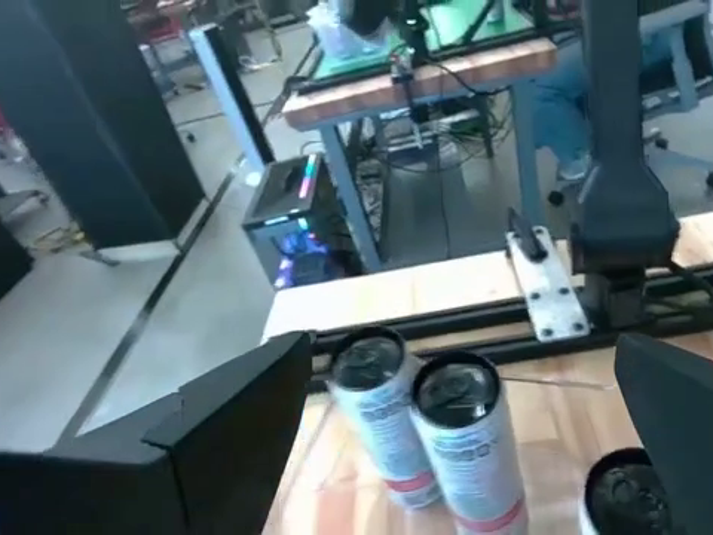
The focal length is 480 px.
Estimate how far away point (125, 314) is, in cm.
223.6
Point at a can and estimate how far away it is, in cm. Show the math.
Pixel: (458, 394)
Edge pixels: (428, 455), (513, 437)
Size in the image = √((513 - 428)² + (455 - 437)²) = 87 px
Actual size ≈ 5.0 cm
Depth = focal length · actual size / size in the image = 480 · 5.0 / 87 = 27.6 cm
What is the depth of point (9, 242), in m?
2.69
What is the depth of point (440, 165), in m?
2.38
